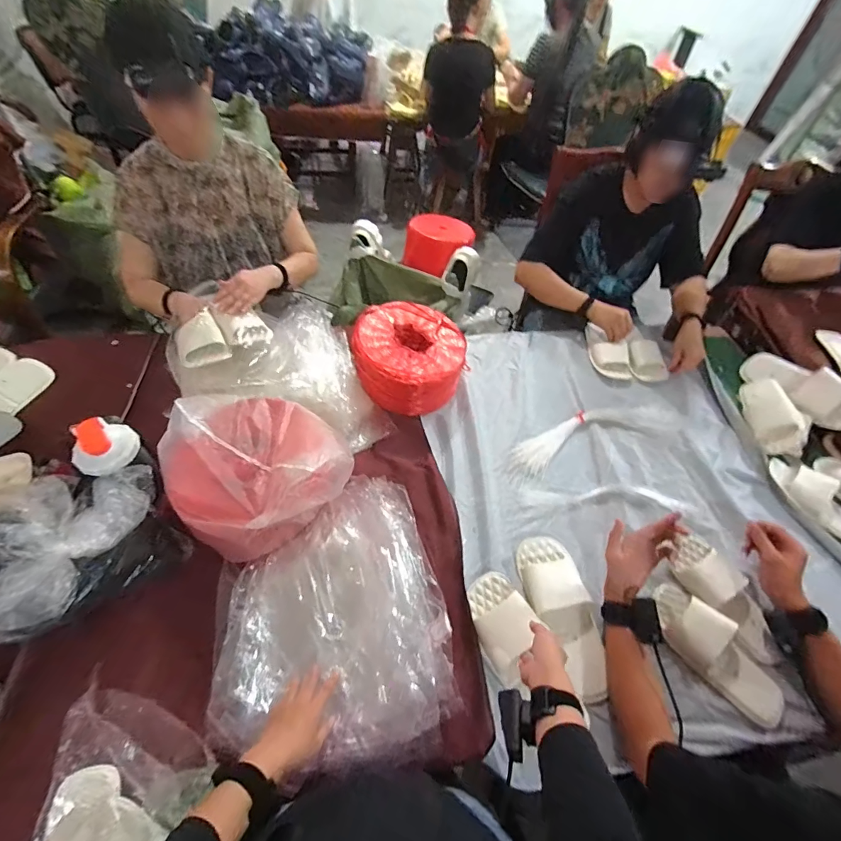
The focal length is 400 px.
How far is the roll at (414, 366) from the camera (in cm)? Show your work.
Edges: (349, 347), (466, 347)
Physical span ≈ 29.7 cm
Span in the image = 466 - 349 = 117 px
Depth = focal length · physical span / span in the image = 400 · 29.7 / 117 = 101.5 cm
